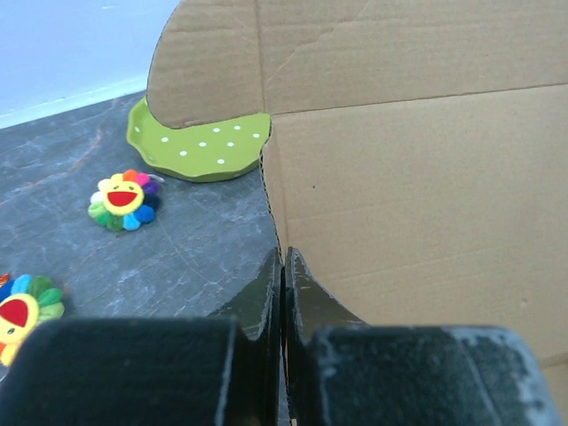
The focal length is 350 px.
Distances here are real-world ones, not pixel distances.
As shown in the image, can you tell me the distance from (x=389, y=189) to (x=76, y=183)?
0.359m

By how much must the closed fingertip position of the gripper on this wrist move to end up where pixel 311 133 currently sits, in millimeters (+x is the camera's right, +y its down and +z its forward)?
(12, -55, 10)

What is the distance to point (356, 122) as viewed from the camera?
16.3 cm

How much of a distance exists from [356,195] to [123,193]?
0.906 feet

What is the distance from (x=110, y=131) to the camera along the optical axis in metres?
0.440

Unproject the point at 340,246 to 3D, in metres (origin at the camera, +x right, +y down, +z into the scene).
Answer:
(0.026, 0.016, 0.179)

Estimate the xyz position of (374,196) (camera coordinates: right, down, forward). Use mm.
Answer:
(43, -9, 176)

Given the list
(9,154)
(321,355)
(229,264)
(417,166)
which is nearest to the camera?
(321,355)

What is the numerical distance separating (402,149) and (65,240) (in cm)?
33.4

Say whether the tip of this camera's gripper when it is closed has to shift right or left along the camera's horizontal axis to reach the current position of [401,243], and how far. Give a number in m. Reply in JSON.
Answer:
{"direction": "right", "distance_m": 0.062}

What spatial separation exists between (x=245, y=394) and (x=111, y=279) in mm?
323

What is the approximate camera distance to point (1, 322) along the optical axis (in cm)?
27.7

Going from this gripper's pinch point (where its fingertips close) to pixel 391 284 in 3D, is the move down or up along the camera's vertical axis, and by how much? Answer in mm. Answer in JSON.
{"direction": "down", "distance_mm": 20}

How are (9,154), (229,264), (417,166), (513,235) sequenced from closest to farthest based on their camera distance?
(417,166) → (513,235) → (229,264) → (9,154)

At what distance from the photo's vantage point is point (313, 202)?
0.169 m

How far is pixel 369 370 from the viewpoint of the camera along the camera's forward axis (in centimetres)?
3.1

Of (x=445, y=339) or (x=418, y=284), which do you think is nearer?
(x=445, y=339)

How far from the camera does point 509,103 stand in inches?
6.91

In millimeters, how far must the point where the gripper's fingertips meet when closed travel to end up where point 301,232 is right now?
26

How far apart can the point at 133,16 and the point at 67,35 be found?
8.4 centimetres

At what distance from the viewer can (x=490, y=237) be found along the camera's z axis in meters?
0.197

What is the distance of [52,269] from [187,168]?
0.166 meters

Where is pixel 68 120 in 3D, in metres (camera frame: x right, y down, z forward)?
(-0.287, -0.122, 0.449)

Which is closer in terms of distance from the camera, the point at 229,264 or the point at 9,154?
the point at 229,264

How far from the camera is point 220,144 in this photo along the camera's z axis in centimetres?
42.2

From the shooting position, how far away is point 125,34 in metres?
0.454

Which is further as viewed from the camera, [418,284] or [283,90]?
[418,284]
